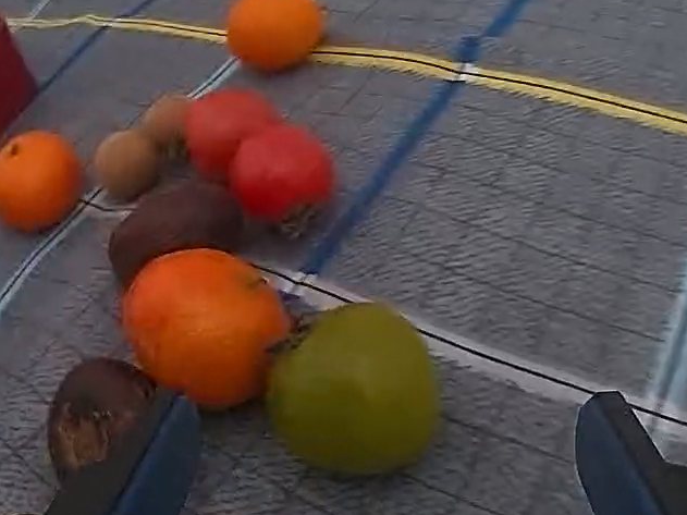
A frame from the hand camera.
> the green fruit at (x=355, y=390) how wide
The physical width of the green fruit at (x=355, y=390) comes out to 1.4 inches.
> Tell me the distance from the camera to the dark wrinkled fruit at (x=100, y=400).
From where the picture was taken, the dark wrinkled fruit at (x=100, y=400) is about 5.6 inches away.
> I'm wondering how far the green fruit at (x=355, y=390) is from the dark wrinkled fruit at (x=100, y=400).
Straight-line distance, the dark wrinkled fruit at (x=100, y=400) to the green fruit at (x=355, y=390): 2.4 inches.
